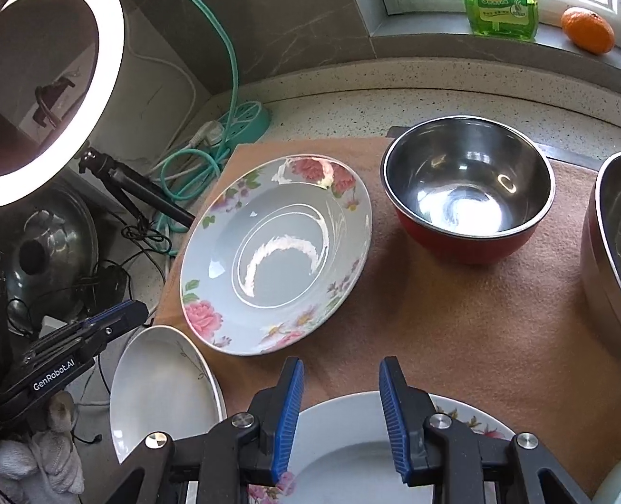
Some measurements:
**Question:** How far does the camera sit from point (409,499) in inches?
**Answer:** 4.8

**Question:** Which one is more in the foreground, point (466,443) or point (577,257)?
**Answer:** point (466,443)

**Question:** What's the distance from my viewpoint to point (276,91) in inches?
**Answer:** 18.2

